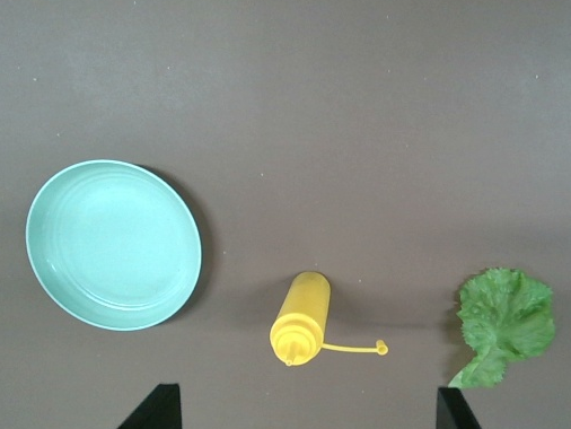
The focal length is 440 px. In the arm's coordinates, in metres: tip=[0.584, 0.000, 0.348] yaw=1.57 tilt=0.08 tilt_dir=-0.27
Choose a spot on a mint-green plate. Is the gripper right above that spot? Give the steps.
Mint-green plate: pixel (114, 241)
Where the gripper would land: (334, 232)
Error right in the image ≈ -0.256 m
Error up in the image ≈ -0.006 m
Image right, in the arm's axes = (cos(yaw), sin(yaw)) = (cos(1.57), sin(1.57)) = (0.001, 1.000)
Image up, in the arm's axes = (-sin(yaw), cos(yaw)) = (-1.000, 0.001)
Move = error right × image right + error up × image up = -0.256 × (0.001, 1.000) + (-0.006) × (-1.000, 0.001) = (0.006, -0.256) m
Target = tip + move = (0.584, 0.000) + (0.006, -0.256) = (0.590, -0.256) m
Length of the move = √(0.006² + (-0.256)²) = 0.256 m
Lined up (within 0.02 m)? 0.256 ≥ 0.02, so no
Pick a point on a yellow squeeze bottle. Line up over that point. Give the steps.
Yellow squeeze bottle: pixel (299, 326)
Where the gripper would land: (334, 232)
Error right in the image ≈ -0.028 m
Error up in the image ≈ -0.055 m
Image right, in the arm's axes = (cos(yaw), sin(yaw)) = (cos(1.57), sin(1.57)) = (0.001, 1.000)
Image up, in the arm's axes = (-sin(yaw), cos(yaw)) = (-1.000, 0.001)
Move = error right × image right + error up × image up = -0.028 × (0.001, 1.000) + (-0.055) × (-1.000, 0.001) = (0.055, -0.028) m
Target = tip + move = (0.584, 0.000) + (0.055, -0.028) = (0.639, -0.028) m
Length of the move = √(0.055² + (-0.028)²) = 0.062 m
Lined up before moving (within 0.02 m)? 0.062 ≥ 0.02, so no
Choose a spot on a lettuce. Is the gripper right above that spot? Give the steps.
Lettuce: pixel (504, 314)
Where the gripper would land: (334, 232)
Error right in the image ≈ 0.199 m
Error up in the image ≈ -0.099 m
Image right, in the arm's axes = (cos(yaw), sin(yaw)) = (cos(1.57), sin(1.57)) = (0.001, 1.000)
Image up, in the arm's axes = (-sin(yaw), cos(yaw)) = (-1.000, 0.001)
Move = error right × image right + error up × image up = 0.199 × (0.001, 1.000) + (-0.099) × (-1.000, 0.001) = (0.099, 0.199) m
Target = tip + move = (0.584, 0.000) + (0.099, 0.199) = (0.683, 0.199) m
Length of the move = √(0.099² + 0.199²) = 0.222 m
Lined up (within 0.02 m)? 0.222 ≥ 0.02, so no
